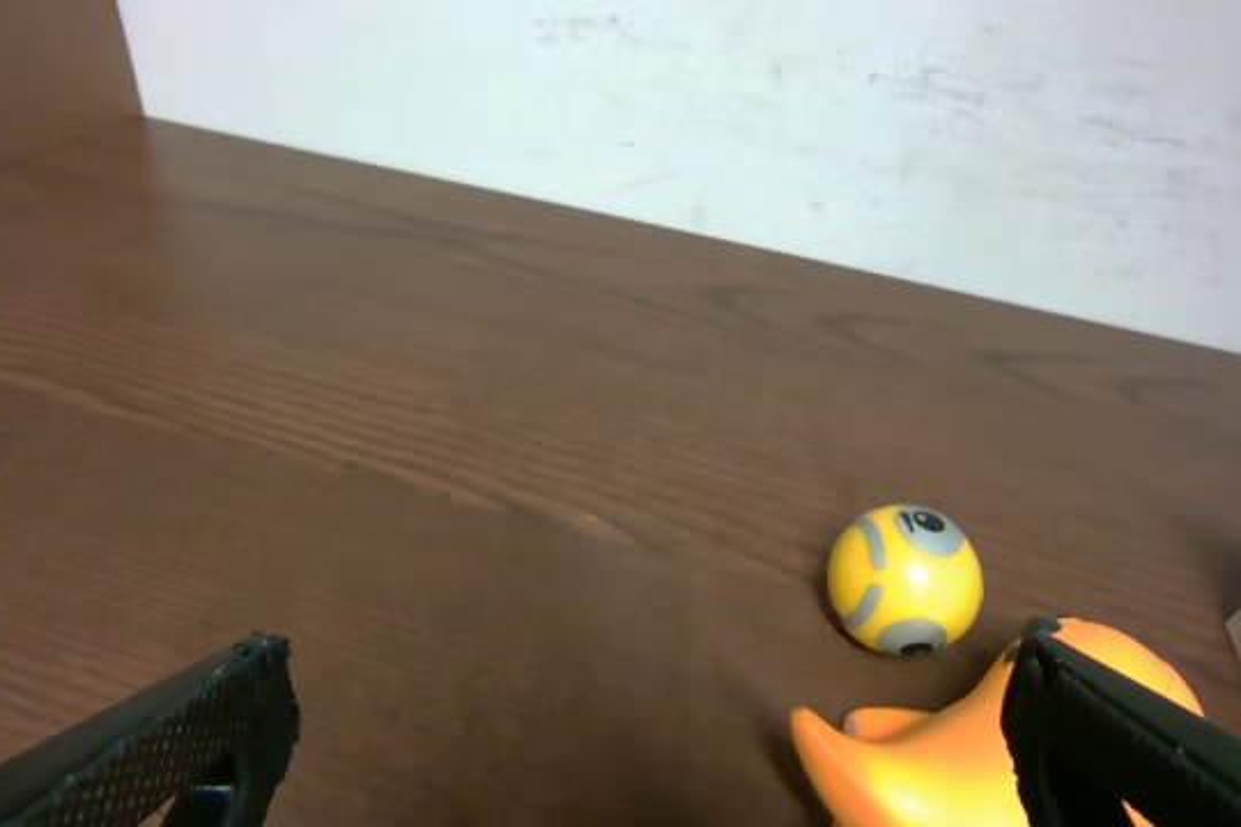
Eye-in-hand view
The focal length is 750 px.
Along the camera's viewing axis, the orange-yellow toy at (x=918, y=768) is 8.0 in out.
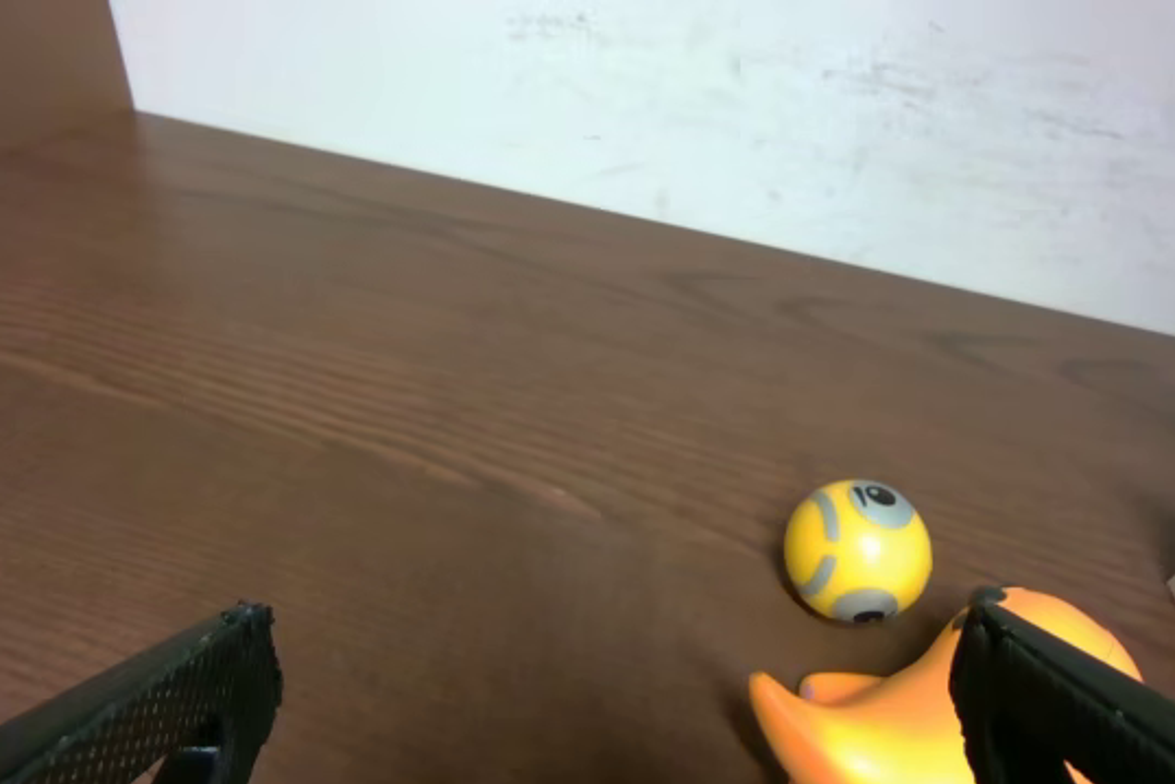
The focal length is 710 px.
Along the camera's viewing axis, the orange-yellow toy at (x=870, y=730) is 8.0 in out.
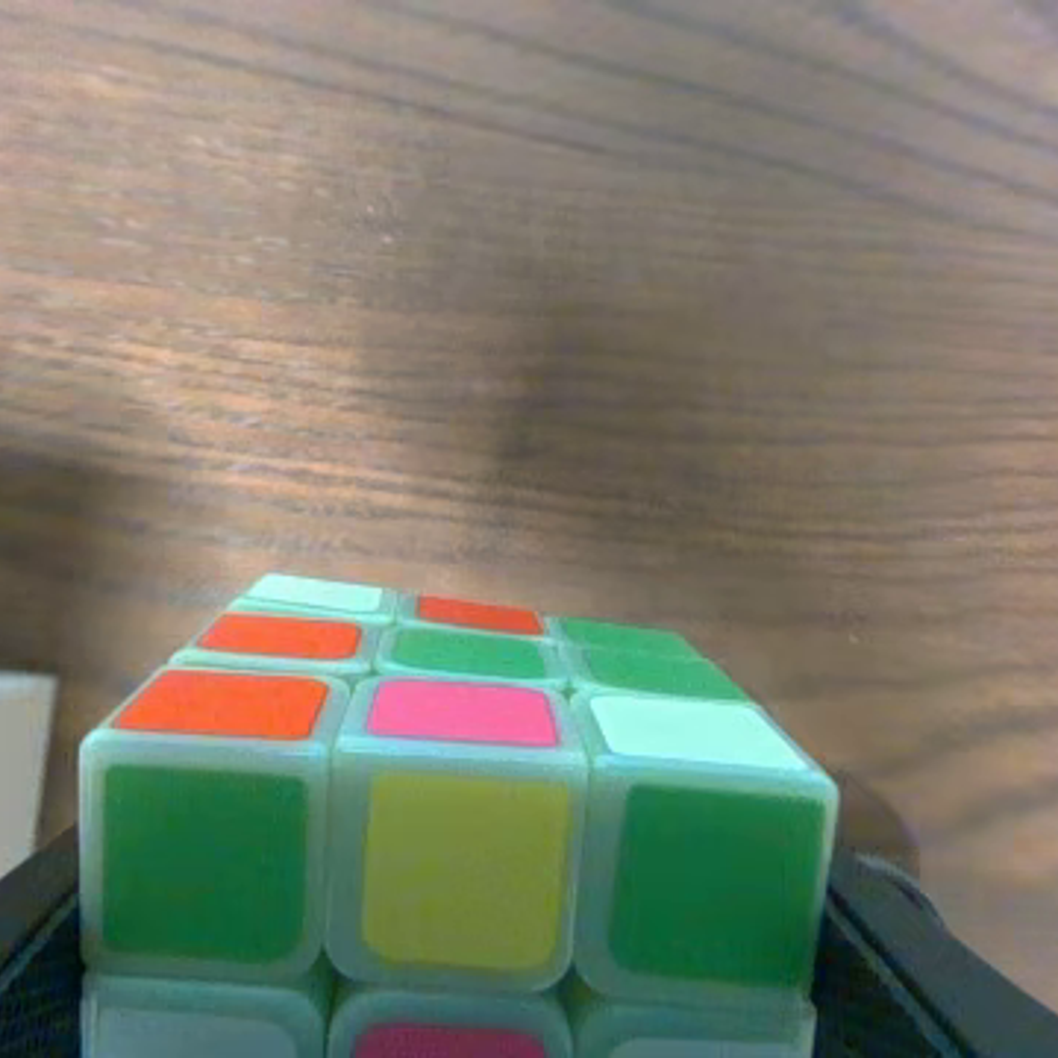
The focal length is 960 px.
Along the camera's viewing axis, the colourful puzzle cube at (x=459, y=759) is 2.7 in out.
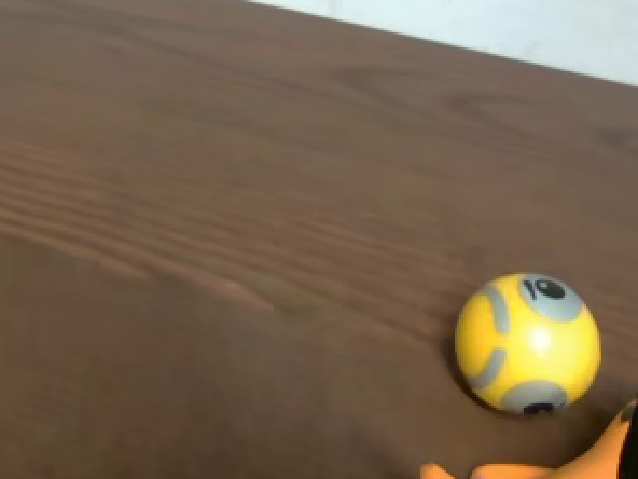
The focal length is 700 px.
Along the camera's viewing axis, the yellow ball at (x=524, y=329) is 10.7 in out.
